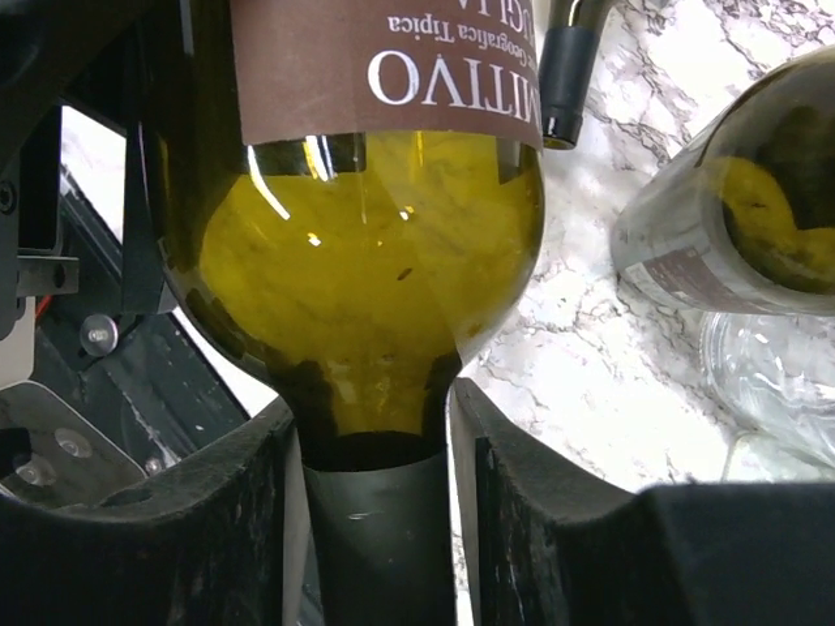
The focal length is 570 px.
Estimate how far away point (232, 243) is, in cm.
9.4
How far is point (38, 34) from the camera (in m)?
0.062
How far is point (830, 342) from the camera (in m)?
0.315
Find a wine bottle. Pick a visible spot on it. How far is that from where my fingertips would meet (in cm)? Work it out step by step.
Where the fingertips would meet: at (388, 388), depth ≈ 14.9 cm
Wine bottle: at (795, 215), depth ≈ 14.1 cm
Forward = object depth - fingertip depth = 14.1 - 14.9 = -0.8 cm
Right of the fingertips ≈ 10.2 cm
Down from the fingertips ≈ -4.4 cm
Distance = √(forward² + right² + down²) = √((-0.8)² + 10.2² + (-4.4)²) = 11.1 cm
